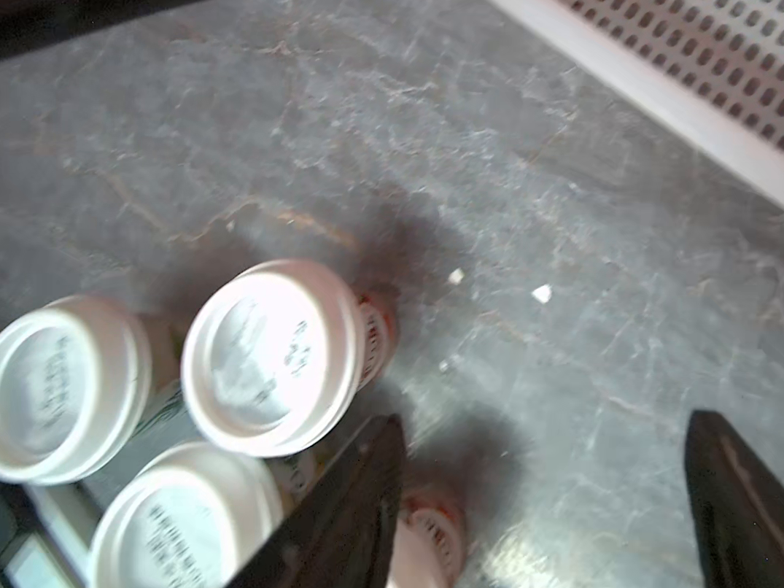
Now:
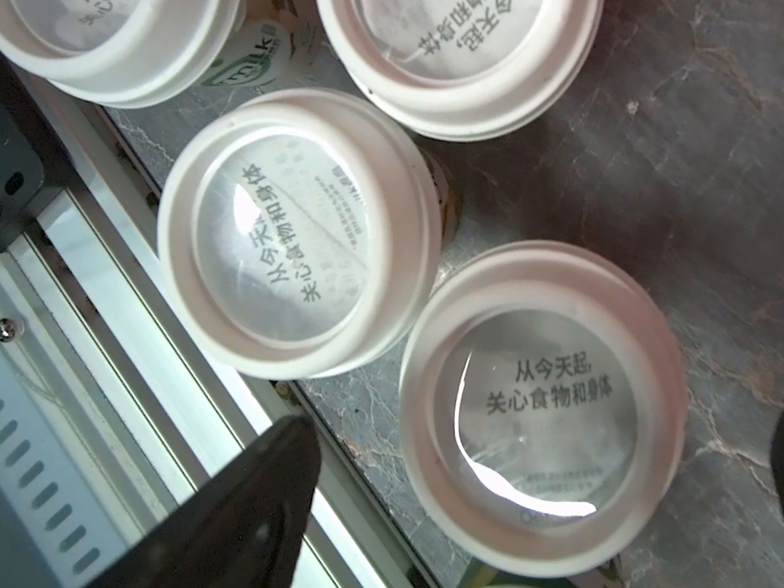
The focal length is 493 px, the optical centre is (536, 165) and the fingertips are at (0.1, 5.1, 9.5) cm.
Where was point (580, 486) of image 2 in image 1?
out of view
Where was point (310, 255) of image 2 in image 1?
[199, 561]
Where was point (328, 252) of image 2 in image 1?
[210, 556]
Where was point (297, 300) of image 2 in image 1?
out of view
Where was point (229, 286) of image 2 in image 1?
out of view
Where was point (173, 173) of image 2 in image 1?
[101, 524]
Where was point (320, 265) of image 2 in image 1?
[206, 567]
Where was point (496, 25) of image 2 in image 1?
[299, 376]
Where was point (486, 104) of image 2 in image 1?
[295, 431]
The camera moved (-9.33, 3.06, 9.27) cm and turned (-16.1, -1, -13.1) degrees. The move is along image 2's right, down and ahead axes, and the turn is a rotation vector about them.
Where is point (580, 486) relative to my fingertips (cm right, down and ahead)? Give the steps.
Match in image 1: out of view, so can't triangulate
Depth ~ 11.5 cm
Right of the camera ~ 1.0 cm
Down from the camera ~ 7.0 cm
Offset = (right, down, depth) - fingertips = (1.0, 7.0, 11.5) - (0.1, 5.1, 9.5) = (0.9, 1.9, 2.0) cm
Would closing now pinch that exact spot? no
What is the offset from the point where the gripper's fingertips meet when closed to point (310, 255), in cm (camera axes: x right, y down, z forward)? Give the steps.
Match in image 1: (199, 561)
Lens distortion: small
Without the rotation = (199, 561) rotated by (16.1, 1, 13.1) degrees = (202, 301)
Shift in x = 202 - 310 = -108 px
Pixels from centre = 202 - 536 = -334 px
Depth = (focal length * move right - pixels from centre * move ahead) / shift = (493 * (-9.33) - (-334) * 9.27) / (-108) = (-4599.69 - (-3096.18)) / (-108) = -1503.51 / (-108) = 13.9 cm
Right of the camera = (x - centre x) * depth / focal length = (310 - 536) * 13.9 / 493 = -6.4 cm
Down from the camera = (y - centre y) * depth / focal length = (255 - 165) * 13.9 / 493 = 2.5 cm
Offset = (right, down, depth) - fingertips = (-6.4, 2.5, 13.9) - (0.1, 5.1, 9.5) = (-6.5, -2.6, 4.4) cm
Would closing now pinch that exact spot? no
